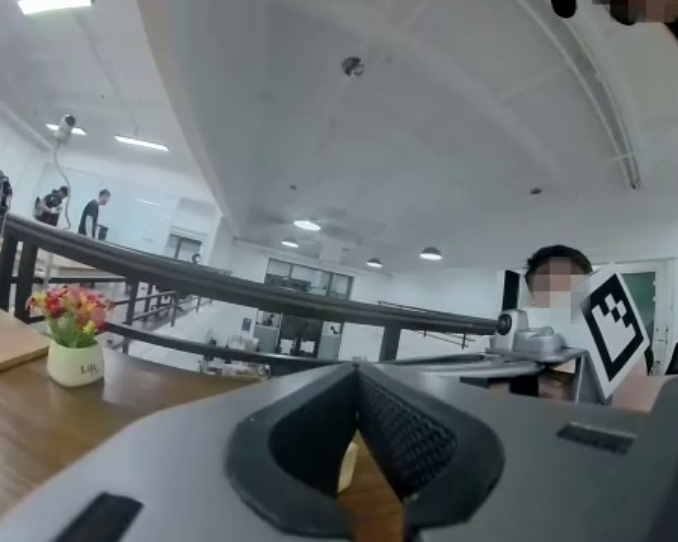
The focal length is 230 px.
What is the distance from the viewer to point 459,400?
0.066 m

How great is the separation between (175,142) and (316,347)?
6.175m

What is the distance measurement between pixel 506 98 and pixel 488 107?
224 millimetres

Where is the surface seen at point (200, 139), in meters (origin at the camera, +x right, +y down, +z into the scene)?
(-1.317, -1.193, 1.766)

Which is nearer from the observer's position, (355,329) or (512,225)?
(512,225)

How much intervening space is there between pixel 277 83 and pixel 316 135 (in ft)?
2.825

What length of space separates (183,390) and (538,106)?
3416 mm

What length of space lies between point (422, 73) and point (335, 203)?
279.8 centimetres

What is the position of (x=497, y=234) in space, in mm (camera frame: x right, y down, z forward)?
(3241, -707, 4000)

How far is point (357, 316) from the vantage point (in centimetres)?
78.2

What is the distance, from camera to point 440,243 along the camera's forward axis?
4.874m

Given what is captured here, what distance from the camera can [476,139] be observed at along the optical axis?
2.268 m

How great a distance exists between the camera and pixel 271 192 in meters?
4.313

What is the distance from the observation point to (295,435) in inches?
2.82

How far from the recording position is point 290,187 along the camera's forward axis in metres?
4.093

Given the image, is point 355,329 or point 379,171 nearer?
point 379,171

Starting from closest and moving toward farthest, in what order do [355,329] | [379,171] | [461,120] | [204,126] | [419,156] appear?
[204,126], [461,120], [419,156], [379,171], [355,329]

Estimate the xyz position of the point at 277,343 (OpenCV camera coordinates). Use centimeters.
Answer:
(-190.7, 223.6, 684.6)

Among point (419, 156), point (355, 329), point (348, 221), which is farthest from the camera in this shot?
point (355, 329)

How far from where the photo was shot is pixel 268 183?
4.012 metres

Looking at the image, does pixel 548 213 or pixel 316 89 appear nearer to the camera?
pixel 316 89

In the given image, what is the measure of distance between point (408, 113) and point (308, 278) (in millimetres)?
5468

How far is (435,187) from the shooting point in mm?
3285
